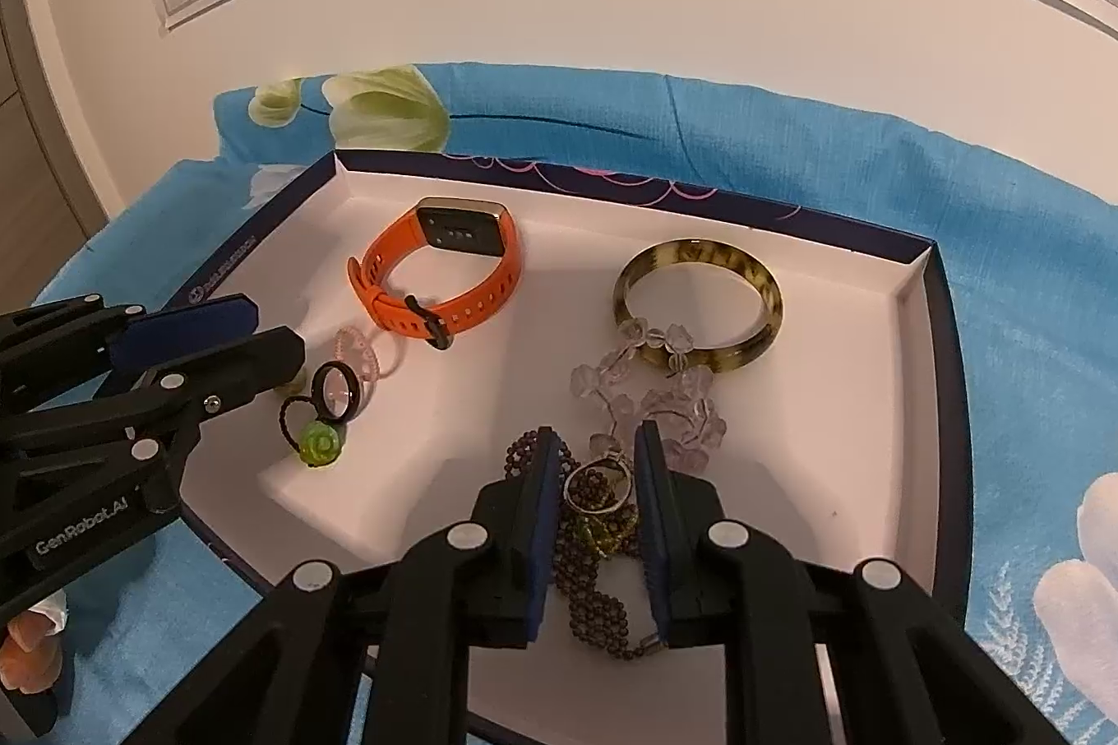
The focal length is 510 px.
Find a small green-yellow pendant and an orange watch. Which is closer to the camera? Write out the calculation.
Small green-yellow pendant: pixel (318, 444), depth ≈ 14.4 cm
Orange watch: pixel (459, 225), depth ≈ 20.1 cm
Comparison: 14.4 < 20.1
Closer: small green-yellow pendant
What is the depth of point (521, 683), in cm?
10.1
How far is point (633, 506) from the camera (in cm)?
13.0
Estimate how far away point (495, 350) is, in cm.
17.6
